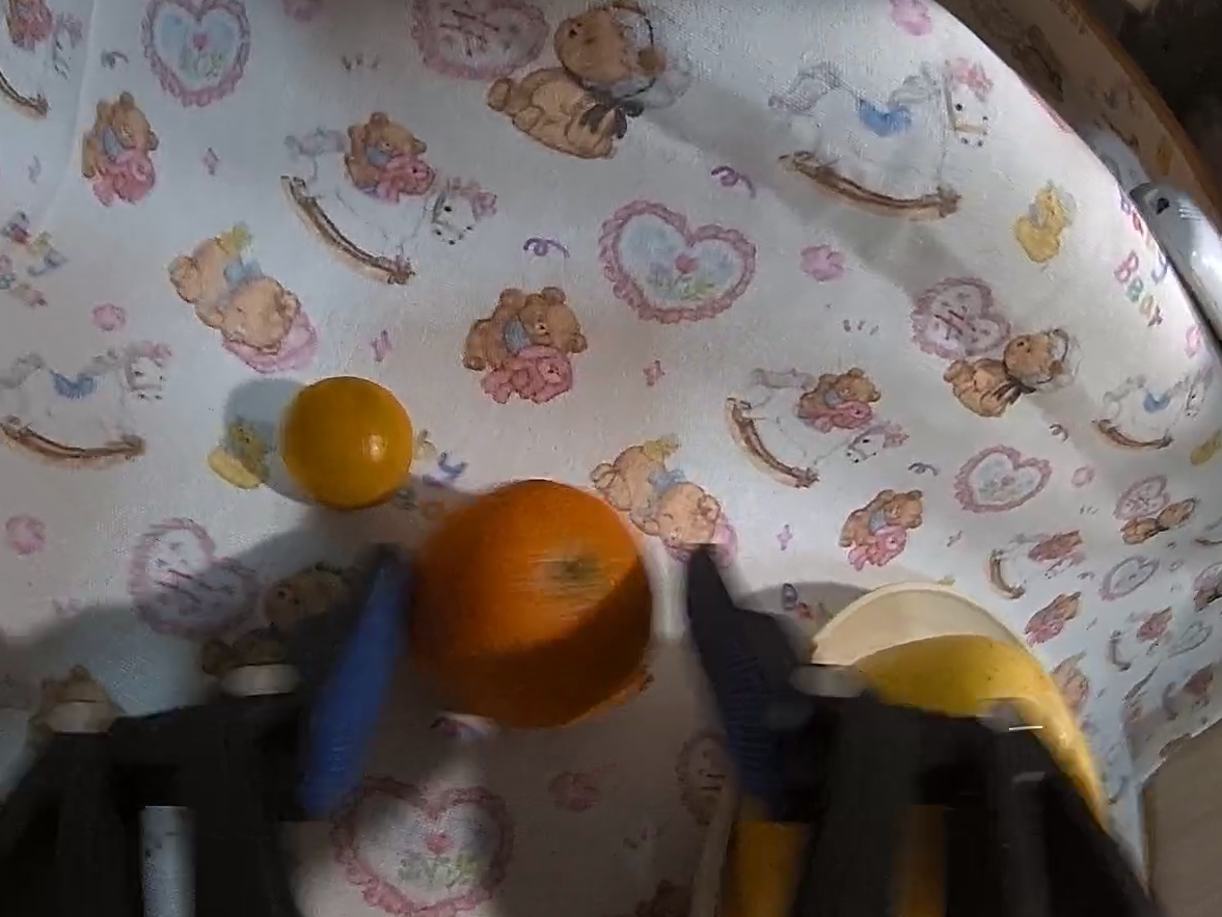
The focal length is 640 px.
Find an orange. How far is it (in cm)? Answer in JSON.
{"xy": [535, 602], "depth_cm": 9.6}
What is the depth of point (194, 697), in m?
0.10
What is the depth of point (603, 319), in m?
0.16
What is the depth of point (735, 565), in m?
0.18
